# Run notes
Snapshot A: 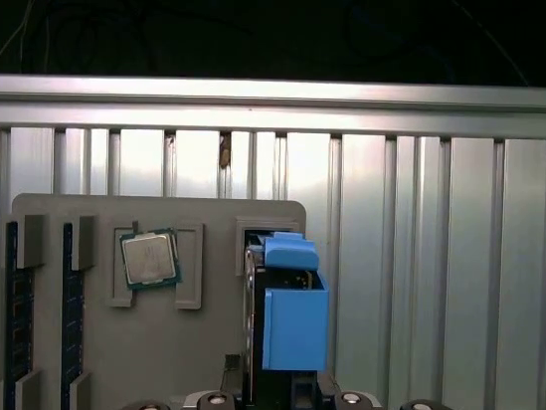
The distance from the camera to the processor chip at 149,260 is 25.8 centimeters.
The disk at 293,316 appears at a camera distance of 12.1 centimeters.
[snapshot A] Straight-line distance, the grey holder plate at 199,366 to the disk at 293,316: 17.8 centimeters.
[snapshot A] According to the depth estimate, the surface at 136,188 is 27.9 centimeters from the camera.
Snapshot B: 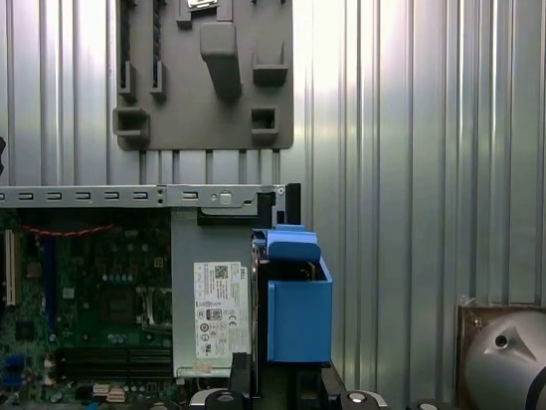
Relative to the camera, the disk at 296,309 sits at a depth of 11.7 centimeters.
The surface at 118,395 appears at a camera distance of 43.1 centimeters.
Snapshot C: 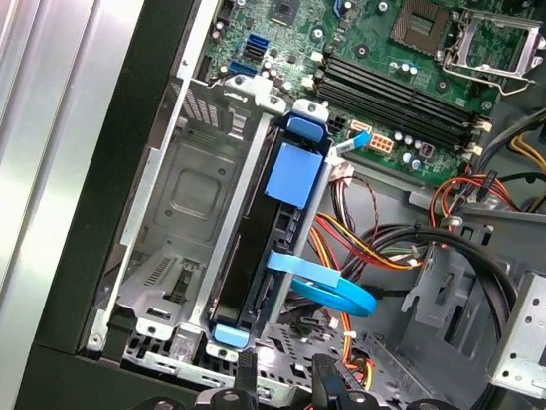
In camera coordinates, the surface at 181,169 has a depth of 32.9 centimeters.
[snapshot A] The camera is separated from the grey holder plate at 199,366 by 27.1 centimeters.
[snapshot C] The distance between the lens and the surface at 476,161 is 33.8 centimeters.
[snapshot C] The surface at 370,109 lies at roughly 32.4 centimeters from the camera.
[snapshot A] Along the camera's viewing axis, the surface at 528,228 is 29.3 centimeters out.
